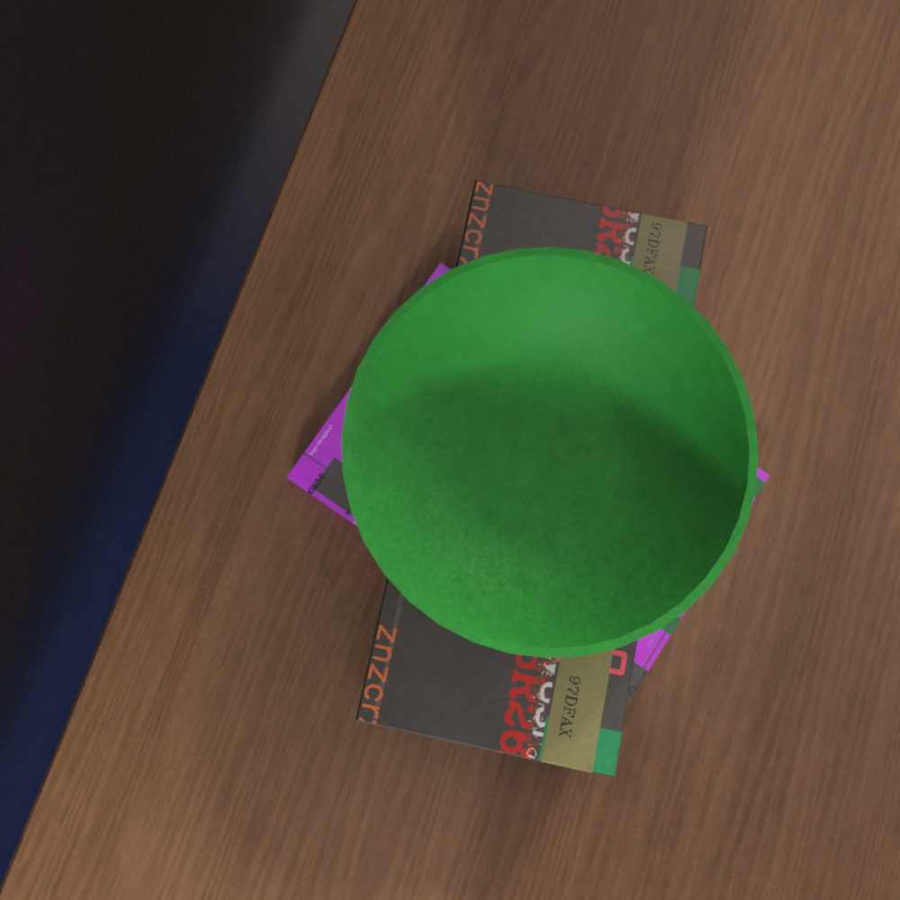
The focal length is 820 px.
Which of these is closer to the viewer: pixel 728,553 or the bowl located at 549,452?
pixel 728,553

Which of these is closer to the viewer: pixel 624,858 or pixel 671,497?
pixel 671,497

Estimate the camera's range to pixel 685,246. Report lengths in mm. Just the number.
324

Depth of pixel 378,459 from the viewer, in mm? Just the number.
286

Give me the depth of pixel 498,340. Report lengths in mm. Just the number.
306

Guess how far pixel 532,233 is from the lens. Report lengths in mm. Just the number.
325

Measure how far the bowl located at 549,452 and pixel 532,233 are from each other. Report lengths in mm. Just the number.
89

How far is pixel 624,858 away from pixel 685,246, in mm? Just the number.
253

